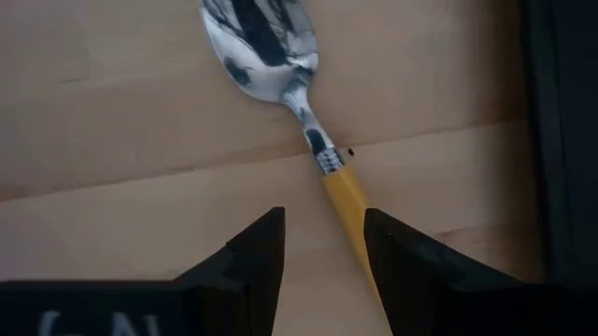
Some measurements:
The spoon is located 82 millimeters from the end effector's fingertips.
